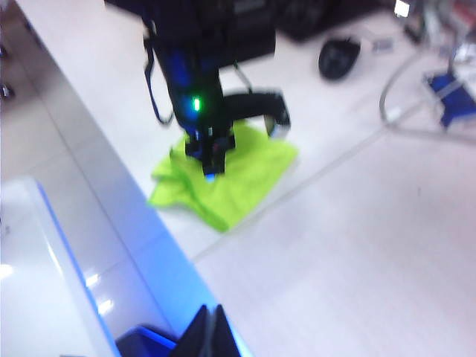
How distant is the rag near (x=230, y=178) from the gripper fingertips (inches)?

Around 14.2 in to the rag near (x=230, y=178).

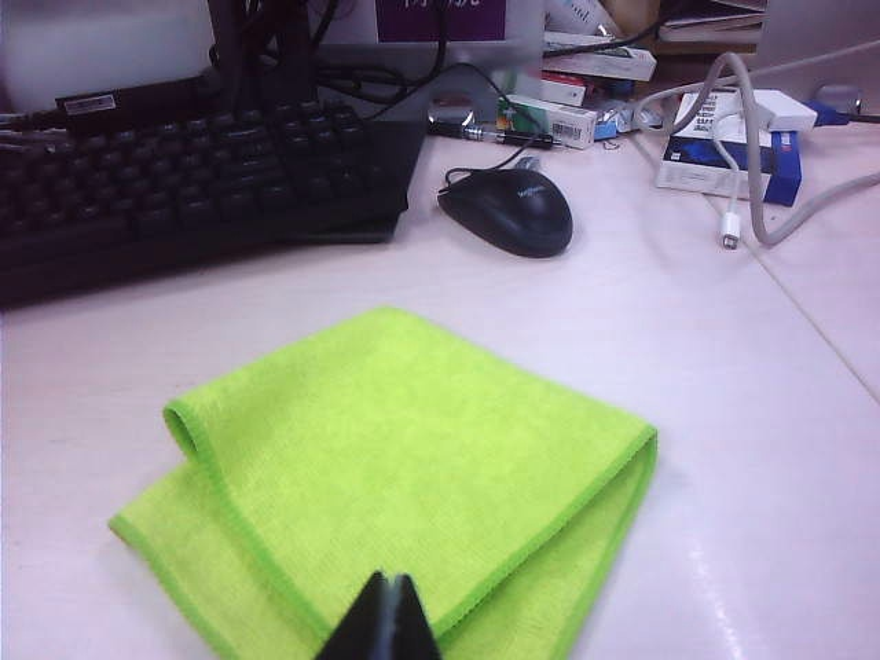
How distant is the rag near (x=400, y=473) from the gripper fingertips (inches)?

Around 6.0 in to the rag near (x=400, y=473).

